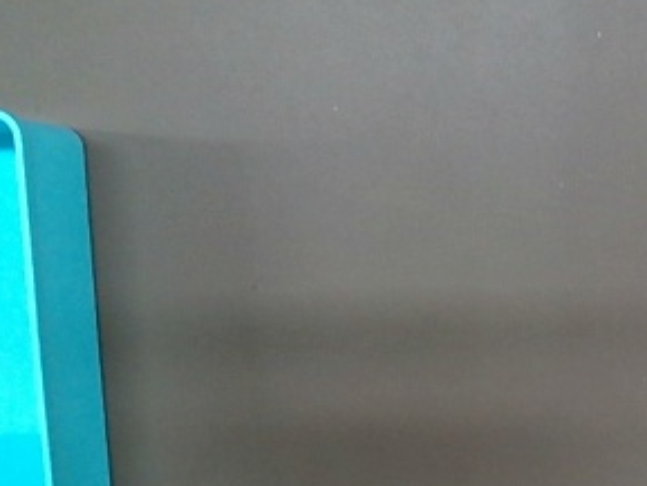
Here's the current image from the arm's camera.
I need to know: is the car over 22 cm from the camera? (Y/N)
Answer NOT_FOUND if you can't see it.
NOT_FOUND

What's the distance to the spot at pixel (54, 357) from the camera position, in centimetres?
~48.6 cm

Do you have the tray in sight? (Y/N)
Y

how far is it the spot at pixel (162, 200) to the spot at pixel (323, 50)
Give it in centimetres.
~13.6 cm

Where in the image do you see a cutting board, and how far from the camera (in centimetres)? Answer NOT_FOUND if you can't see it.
NOT_FOUND

